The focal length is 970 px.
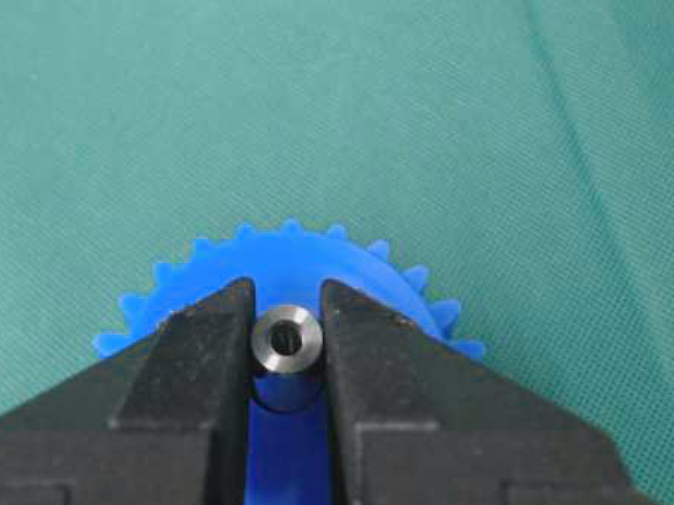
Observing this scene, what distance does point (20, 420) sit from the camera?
9.4 centimetres

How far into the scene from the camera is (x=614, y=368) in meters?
0.220

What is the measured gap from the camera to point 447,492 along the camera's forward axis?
85 millimetres

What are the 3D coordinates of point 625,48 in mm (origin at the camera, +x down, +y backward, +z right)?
(-54, -263, 76)

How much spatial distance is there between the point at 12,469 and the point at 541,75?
0.666 ft

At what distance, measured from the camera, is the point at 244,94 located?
9.96 inches

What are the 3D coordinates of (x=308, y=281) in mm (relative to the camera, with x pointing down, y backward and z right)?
(5, -178, -5)

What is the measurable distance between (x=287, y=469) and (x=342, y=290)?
3.5 cm

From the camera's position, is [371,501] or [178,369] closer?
[371,501]

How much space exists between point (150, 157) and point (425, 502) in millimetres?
174

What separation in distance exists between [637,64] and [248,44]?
102 mm

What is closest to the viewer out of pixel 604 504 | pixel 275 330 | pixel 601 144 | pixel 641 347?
pixel 604 504

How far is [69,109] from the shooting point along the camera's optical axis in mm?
249

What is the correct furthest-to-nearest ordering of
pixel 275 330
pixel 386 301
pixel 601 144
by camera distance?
pixel 601 144
pixel 386 301
pixel 275 330

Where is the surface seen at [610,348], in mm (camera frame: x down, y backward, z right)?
(22, -222, 62)

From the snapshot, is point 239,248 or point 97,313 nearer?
point 239,248

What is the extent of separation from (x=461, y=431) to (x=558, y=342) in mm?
131

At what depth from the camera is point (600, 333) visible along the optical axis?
0.224 meters

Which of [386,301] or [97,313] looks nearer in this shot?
[386,301]

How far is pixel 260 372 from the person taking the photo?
0.139 metres

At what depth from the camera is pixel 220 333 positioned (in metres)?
0.123

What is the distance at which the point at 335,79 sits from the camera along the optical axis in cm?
25.6

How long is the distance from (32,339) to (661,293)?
0.145 meters
